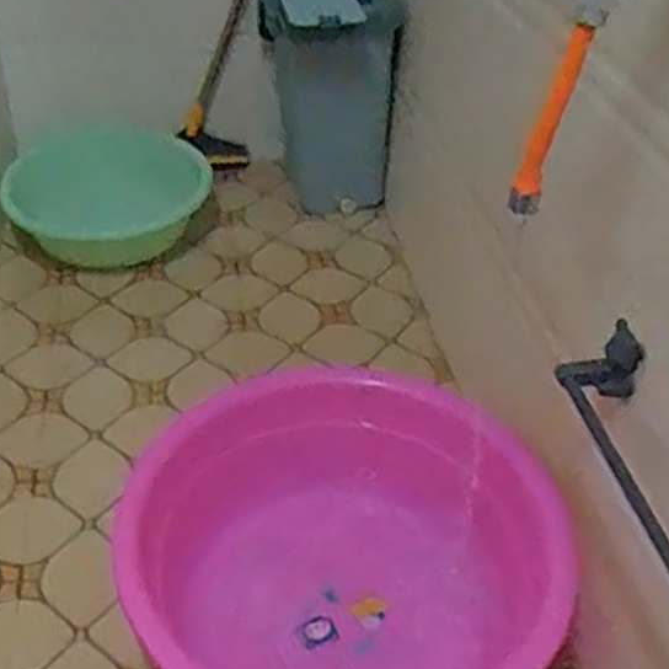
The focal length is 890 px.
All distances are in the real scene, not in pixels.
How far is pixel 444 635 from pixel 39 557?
18.96 inches

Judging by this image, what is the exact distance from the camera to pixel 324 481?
1.05 metres

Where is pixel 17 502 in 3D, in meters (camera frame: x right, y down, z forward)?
(-0.399, 0.212, 1.113)

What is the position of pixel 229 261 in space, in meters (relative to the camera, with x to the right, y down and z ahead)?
(-0.175, -0.121, 1.459)

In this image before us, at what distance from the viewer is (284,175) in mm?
1609

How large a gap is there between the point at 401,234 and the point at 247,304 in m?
0.32

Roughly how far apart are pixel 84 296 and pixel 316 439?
0.52m

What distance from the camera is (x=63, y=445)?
120.5 centimetres

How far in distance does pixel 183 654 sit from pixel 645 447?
1.505ft

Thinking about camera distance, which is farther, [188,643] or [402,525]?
[402,525]

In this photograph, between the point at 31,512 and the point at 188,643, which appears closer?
the point at 188,643

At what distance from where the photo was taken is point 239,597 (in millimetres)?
963

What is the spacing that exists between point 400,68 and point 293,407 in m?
0.61

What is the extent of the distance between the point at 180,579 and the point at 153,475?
12.1 centimetres

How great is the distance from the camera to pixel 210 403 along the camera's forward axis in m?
1.03

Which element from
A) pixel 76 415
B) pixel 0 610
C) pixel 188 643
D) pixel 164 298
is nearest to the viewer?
pixel 188 643

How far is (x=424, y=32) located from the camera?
4.290 feet

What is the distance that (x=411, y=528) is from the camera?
3.370 feet

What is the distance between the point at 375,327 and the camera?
136.2cm

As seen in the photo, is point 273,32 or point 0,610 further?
point 273,32

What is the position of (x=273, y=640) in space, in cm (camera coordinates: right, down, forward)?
(-6.4, 31.3, 93.8)

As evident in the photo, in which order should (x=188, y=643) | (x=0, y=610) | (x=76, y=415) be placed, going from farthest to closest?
(x=76, y=415) → (x=0, y=610) → (x=188, y=643)

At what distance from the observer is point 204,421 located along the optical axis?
103.1 centimetres
